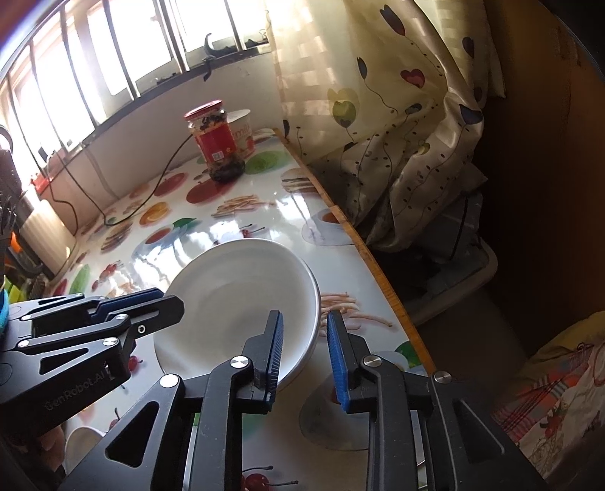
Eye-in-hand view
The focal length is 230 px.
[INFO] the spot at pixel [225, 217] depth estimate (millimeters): 295
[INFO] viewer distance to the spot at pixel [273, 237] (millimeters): 247
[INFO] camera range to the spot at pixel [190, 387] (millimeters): 64
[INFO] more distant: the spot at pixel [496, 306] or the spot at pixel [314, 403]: spot at pixel [496, 306]
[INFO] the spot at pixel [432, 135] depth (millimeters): 327
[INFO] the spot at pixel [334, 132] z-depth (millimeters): 387
